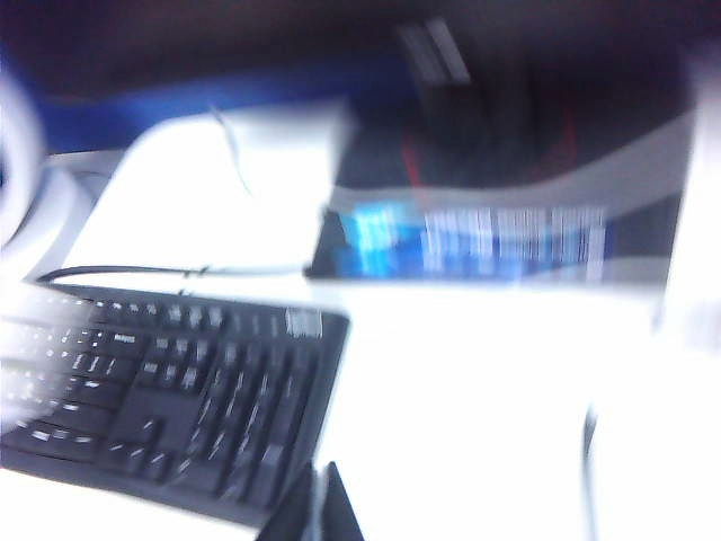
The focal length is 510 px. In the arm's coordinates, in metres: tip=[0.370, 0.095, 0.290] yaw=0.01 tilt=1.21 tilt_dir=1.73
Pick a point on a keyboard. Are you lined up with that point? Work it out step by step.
Keyboard: pixel (186, 402)
Spot straight below the gripper: below the image
Offset right in the image ≈ -0.194 m
Offset up in the image ≈ 0.104 m
Image right, in the arm's axes = (cos(yaw), sin(yaw)) = (cos(0.01), sin(0.01)) = (1.000, 0.010)
Image up, in the arm's axes = (-sin(yaw), cos(yaw)) = (-0.010, 1.000)
Move = offset right × image right + offset up × image up = -0.194 × (1.000, 0.010) + 0.104 × (-0.010, 1.000) = (-0.195, 0.102) m
Goal = tip + move = (0.370, 0.095) + (-0.195, 0.102) = (0.175, 0.197) m
Distance to move = √((-0.195)² + 0.102²) = 0.220 m
Lined up (within 0.02 m)? 0.220 ≥ 0.02, so no
